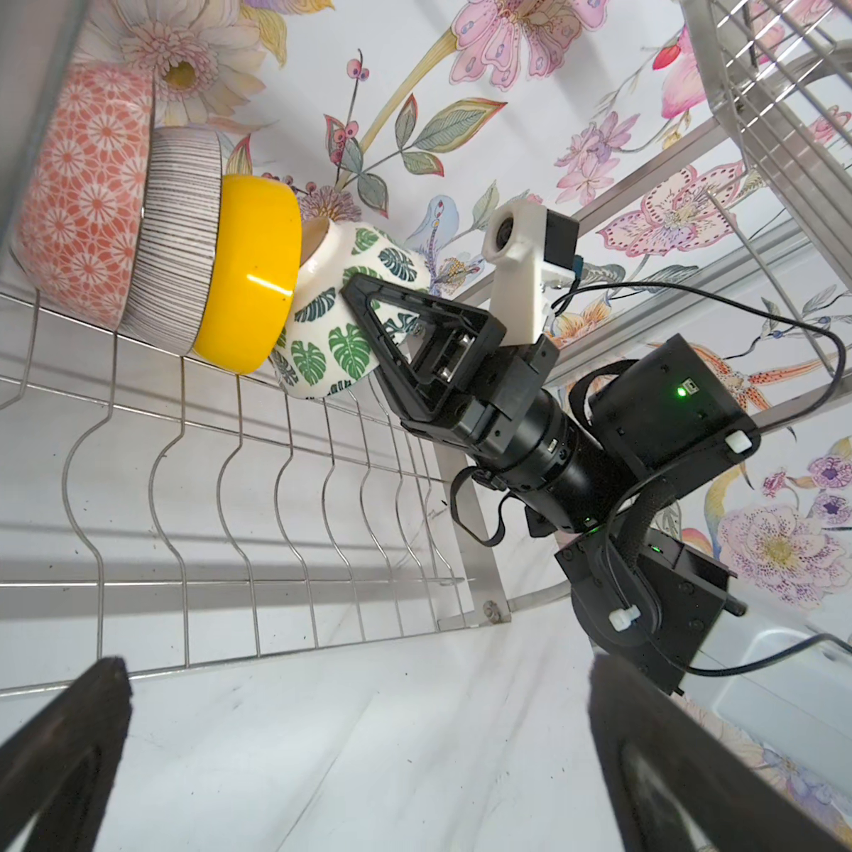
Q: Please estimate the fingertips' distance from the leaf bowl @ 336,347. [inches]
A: 7.2
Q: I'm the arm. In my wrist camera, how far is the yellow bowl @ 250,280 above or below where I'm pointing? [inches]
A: up by 1.4
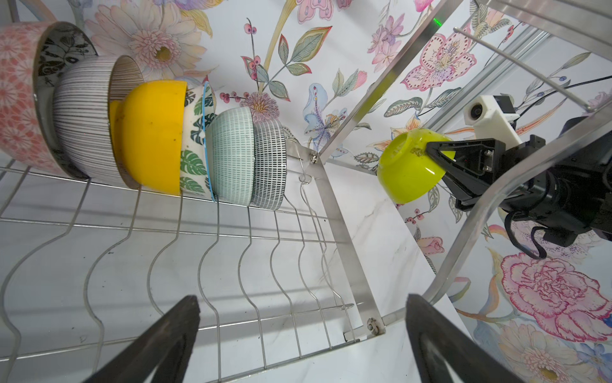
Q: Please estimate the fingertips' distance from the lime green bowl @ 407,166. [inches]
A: 9.2
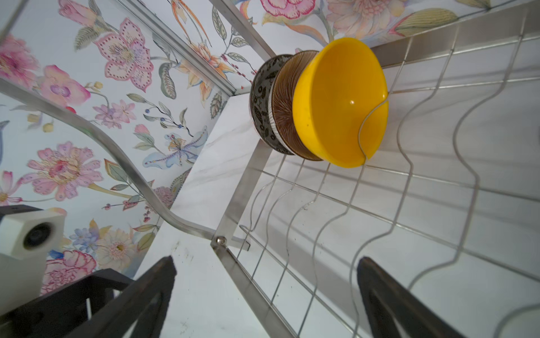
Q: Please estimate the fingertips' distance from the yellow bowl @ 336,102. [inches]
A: 6.5
